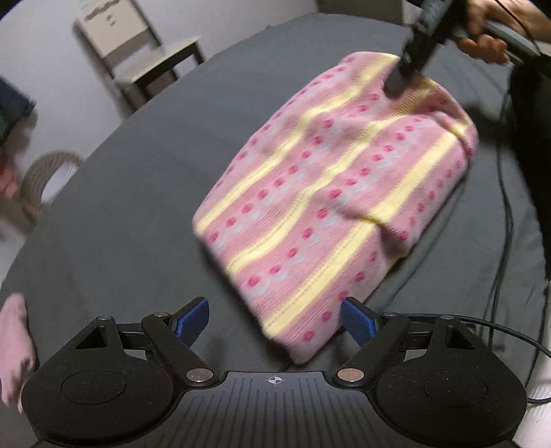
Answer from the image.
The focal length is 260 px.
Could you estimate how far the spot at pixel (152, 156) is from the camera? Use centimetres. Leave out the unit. 42.1
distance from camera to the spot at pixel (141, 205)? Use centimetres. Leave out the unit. 36.7
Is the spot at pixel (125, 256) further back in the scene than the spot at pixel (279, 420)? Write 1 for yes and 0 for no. 1
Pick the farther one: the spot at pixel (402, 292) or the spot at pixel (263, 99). spot at pixel (263, 99)
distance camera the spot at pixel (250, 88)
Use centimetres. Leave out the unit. 45.7
